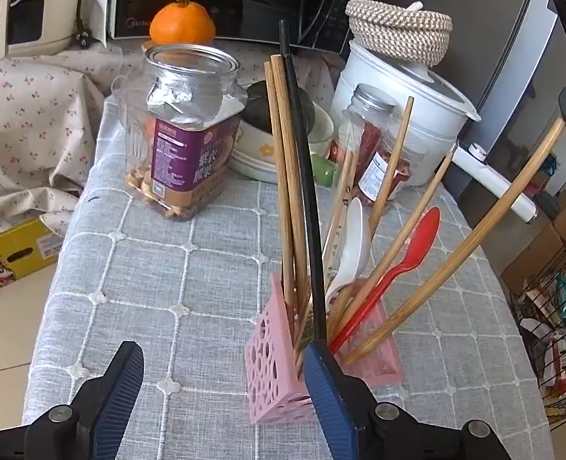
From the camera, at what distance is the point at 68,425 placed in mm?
51

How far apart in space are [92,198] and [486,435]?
385mm

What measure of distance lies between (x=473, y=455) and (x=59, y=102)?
1.858 ft

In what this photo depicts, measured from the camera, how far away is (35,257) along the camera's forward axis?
51.9 centimetres

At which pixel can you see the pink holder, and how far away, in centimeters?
[278, 384], 17.6 centimeters

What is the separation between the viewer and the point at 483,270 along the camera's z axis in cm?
47.1

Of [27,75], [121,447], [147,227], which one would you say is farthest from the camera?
[27,75]

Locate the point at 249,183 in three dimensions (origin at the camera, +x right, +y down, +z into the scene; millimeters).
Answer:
(-41, -59, 417)

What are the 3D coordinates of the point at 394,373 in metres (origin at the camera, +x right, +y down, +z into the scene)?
(0.070, 0.084, 0.180)

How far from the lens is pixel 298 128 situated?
138 mm

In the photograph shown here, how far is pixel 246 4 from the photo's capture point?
0.464 metres

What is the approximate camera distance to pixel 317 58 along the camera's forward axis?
0.669 m

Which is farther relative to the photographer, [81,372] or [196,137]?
[196,137]

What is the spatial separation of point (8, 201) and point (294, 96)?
559mm

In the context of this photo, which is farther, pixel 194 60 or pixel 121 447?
pixel 194 60

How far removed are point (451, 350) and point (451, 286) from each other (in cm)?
10.7

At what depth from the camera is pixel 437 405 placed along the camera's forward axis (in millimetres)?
283

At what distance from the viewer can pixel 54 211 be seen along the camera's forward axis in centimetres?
49.5
